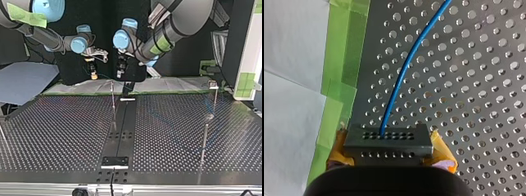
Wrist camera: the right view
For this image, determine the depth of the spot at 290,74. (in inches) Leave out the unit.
13.7

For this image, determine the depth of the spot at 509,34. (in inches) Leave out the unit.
10.6

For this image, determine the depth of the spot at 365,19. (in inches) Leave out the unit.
11.8

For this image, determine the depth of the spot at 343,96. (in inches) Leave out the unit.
13.2

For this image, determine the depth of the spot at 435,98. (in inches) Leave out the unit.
12.1

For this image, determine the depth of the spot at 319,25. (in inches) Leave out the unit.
12.4

